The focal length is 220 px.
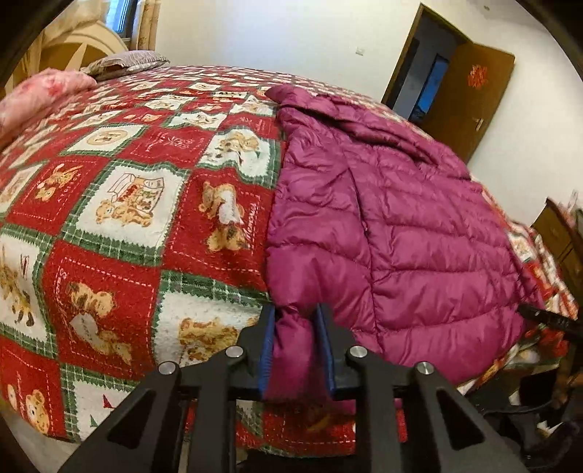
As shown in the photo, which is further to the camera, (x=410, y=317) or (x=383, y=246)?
(x=383, y=246)

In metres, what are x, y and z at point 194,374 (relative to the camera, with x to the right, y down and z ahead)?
(-0.035, 0.044, 0.065)

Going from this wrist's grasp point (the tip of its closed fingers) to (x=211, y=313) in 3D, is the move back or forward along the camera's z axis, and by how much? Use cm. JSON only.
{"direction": "back", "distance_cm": 2.5}

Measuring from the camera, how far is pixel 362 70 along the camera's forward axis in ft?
5.43

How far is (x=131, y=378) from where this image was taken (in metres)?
0.08

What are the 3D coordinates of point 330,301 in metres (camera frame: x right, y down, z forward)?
(0.022, 0.030, 0.131)

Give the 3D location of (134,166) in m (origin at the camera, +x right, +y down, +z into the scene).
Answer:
(-0.141, -0.075, 0.153)

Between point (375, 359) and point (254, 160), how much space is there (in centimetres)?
19.2

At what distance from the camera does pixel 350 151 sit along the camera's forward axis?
0.25m

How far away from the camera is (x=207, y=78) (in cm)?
52.0

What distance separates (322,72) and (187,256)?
236.0 cm

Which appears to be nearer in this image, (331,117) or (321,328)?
(321,328)

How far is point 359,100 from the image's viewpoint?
2.512 feet

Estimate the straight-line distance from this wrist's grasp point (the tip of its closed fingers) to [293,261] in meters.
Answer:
0.03

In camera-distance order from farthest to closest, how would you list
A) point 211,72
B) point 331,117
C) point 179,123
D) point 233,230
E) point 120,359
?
point 211,72 > point 331,117 > point 179,123 > point 233,230 > point 120,359

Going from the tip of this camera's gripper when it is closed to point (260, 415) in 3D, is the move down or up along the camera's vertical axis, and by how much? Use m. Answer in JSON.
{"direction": "down", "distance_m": 0.053}

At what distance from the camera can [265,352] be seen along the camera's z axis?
80 millimetres

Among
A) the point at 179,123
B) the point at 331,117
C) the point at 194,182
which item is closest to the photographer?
the point at 194,182

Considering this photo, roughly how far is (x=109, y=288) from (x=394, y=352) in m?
0.17

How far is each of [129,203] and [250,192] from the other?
0.312 ft

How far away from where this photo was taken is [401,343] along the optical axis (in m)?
0.13

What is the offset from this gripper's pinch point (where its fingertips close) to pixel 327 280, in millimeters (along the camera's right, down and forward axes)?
(20, -17, 2)

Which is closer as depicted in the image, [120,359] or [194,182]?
[120,359]

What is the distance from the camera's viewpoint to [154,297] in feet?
0.33

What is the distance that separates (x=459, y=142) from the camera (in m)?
1.69

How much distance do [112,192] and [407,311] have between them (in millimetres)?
235

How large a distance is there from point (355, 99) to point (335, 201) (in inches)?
34.30
